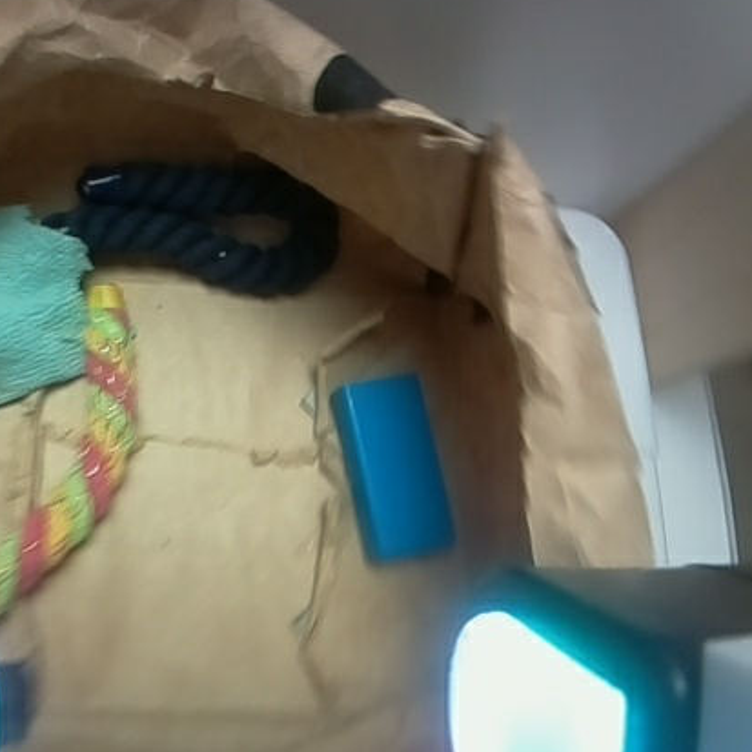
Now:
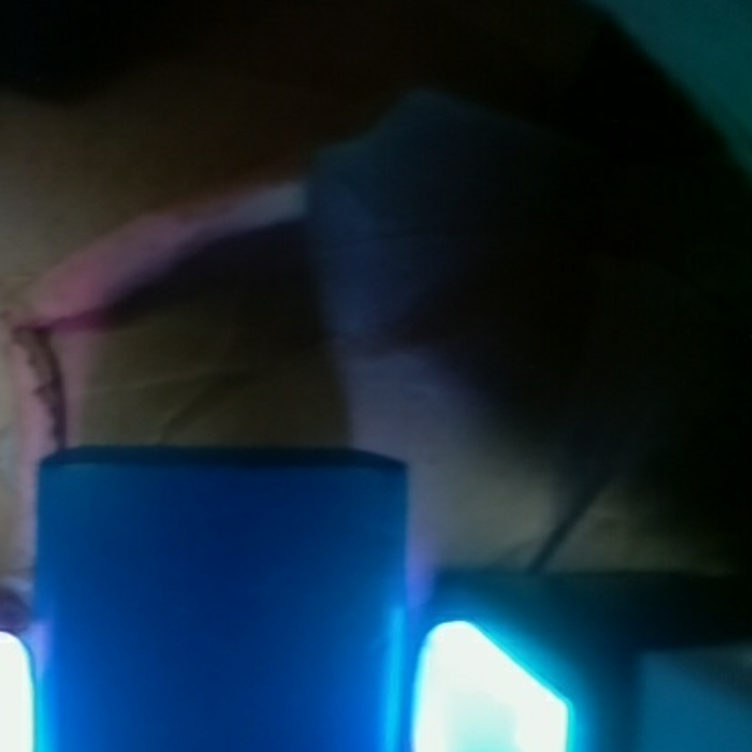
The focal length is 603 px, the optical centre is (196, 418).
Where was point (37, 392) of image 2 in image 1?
[309, 389]
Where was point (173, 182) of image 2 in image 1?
[329, 331]
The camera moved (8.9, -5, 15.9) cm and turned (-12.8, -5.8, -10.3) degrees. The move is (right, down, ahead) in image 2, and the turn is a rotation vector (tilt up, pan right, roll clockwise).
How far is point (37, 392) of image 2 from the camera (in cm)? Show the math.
Same point in image 1: (309, 389)
Lens distortion: small
Without the rotation = (309, 389) rotated by (12.8, 5.8, 10.3) degrees = (395, 276)
Parallax in x = 395 - 37 = 358 px
Pixels from centre = 395 - 196 = 199 px
Depth = (focal length * move right - pixels from centre * move ahead) / parallax = (603 * 8.9 - 199 * 15.9) / 358 = (5366.7 - 3164.1) / 358 = 2202.6 / 358 = 6.2 cm
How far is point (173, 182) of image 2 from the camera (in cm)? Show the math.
Same point in image 1: (329, 331)
Lens distortion: small
Without the rotation = (329, 331) rotated by (12.8, 5.8, 10.3) degrees = (432, 216)
Parallax in x = 432 - 173 = 259 px
Pixels from centre = 432 - 196 = 236 px
Depth = (focal length * move right - pixels from centre * move ahead) / parallax = (603 * 8.9 - 236 * 15.9) / 259 = (5366.7 - 3752.4) / 259 = 1614.3 / 259 = 6.2 cm
